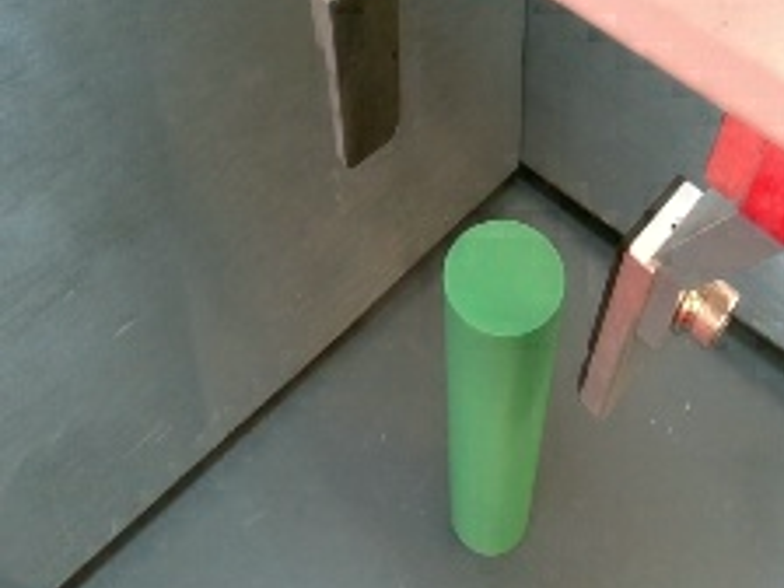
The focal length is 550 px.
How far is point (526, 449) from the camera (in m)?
0.173
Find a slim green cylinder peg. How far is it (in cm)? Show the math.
Position in the image: (505, 281)
Opposite edges: (449, 388), (547, 388)
Apparent span = 547 - 449 = 98 px
Physical span ≈ 2.8 cm
Distance = focal length × physical span / apparent span = 550 × 2.8 / 98 = 15.7 cm
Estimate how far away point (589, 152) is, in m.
0.294
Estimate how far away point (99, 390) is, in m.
0.211
